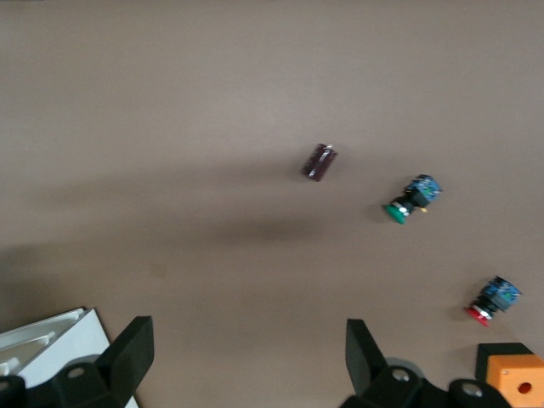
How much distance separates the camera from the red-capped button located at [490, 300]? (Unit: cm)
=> around 52.5 centimetres
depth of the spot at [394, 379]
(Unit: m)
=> around 0.102 metres
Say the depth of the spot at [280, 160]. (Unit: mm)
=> around 506 millimetres
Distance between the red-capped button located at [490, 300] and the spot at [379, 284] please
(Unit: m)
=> around 0.176 metres
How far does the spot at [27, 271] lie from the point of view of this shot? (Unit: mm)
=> around 554 millimetres
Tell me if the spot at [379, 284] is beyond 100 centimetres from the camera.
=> no
